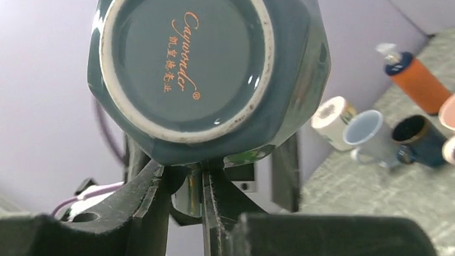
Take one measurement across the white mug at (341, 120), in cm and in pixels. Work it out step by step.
Real size: about 9.7 cm
Opposite edges: (325, 138), (353, 107)
Size in pixels = sqrt((353 - 325)^2 + (138 - 107)^2) = 42 px
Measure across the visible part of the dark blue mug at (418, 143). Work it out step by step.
Real size: about 8.1 cm
Opposite edges: (418, 162), (420, 115)
Size in pixels = sqrt((420 - 418)^2 + (162 - 115)^2) = 47 px
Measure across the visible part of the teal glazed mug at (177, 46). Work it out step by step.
Real size: about 6.5 cm
Opposite edges: (91, 45), (328, 49)
Size in pixels = sqrt((328 - 91)^2 + (49 - 45)^2) = 237 px
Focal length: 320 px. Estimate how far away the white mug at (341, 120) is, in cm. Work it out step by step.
Distance from the camera = focal length * real size / size in pixels = 320 * 9.7 / 42 = 73.9 cm
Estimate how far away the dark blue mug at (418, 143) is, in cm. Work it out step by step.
Distance from the camera = focal length * real size / size in pixels = 320 * 8.1 / 47 = 55.1 cm
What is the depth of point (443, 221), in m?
0.489
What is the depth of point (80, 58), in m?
0.787
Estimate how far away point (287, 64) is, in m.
0.077
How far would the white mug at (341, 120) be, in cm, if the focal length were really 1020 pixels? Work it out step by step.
Distance from the camera = focal length * real size / size in pixels = 1020 * 9.7 / 42 = 235.6 cm
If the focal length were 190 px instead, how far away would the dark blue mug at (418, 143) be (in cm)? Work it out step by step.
Distance from the camera = focal length * real size / size in pixels = 190 * 8.1 / 47 = 32.7 cm
